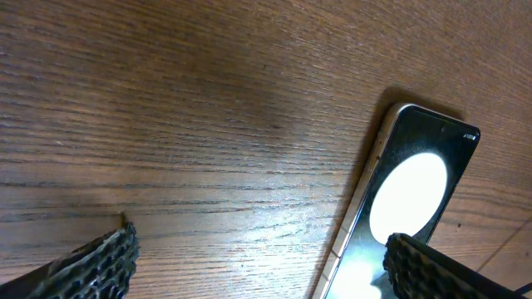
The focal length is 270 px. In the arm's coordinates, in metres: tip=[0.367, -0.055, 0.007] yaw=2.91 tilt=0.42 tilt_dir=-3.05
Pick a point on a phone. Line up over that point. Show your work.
Phone: pixel (426, 144)
Where the gripper would land: (244, 215)
Error right in the image: about 0.092 m
Error up in the image: about 0.024 m
Image right, in the arm's axes = (cos(yaw), sin(yaw)) = (cos(2.91), sin(2.91)) = (-0.973, 0.230)
Image up, in the arm's axes = (-sin(yaw), cos(yaw)) = (-0.230, -0.973)
Move = error right * image right + error up * image up = 0.092 * (-0.973, 0.230) + 0.024 * (-0.230, -0.973) = (-0.095, -0.002) m
Target = tip + move = (0.367, -0.055) + (-0.095, -0.002) = (0.272, -0.057) m
Length of the move = sqrt((-0.095)^2 + (-0.002)^2) = 0.095 m
Lined up to begin with (within 0.02 m)? 0.095 >= 0.02, so no
